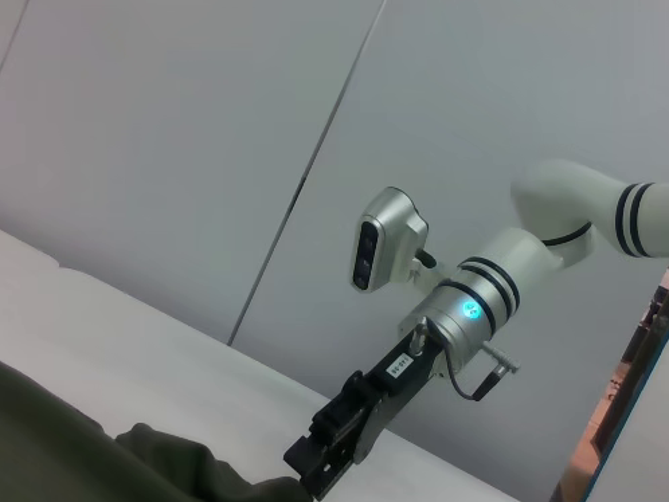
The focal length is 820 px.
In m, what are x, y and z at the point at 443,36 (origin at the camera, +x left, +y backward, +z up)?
(-0.111, -0.827, 0.217)

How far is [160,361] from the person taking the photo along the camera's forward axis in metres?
0.739

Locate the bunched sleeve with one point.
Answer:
(204, 483)

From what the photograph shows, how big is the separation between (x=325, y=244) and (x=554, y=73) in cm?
28.9

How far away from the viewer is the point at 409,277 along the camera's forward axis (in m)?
0.674

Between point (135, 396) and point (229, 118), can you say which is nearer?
point (135, 396)

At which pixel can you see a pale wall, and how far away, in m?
(179, 69), 0.880 m

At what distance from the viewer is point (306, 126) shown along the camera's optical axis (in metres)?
0.860

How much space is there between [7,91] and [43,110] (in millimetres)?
48

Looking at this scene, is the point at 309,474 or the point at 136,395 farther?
the point at 136,395

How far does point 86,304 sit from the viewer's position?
807 mm

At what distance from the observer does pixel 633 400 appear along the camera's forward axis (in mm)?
2213

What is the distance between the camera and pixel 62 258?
92.3 centimetres

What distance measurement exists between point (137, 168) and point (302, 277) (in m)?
0.219

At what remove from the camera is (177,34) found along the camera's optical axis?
0.877 m

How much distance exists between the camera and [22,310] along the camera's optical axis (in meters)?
0.713

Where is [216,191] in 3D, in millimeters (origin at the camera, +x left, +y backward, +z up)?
(127, -884, 65)

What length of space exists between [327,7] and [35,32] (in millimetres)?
328

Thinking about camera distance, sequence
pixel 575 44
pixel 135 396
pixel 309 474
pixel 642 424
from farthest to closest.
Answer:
pixel 642 424 → pixel 575 44 → pixel 135 396 → pixel 309 474
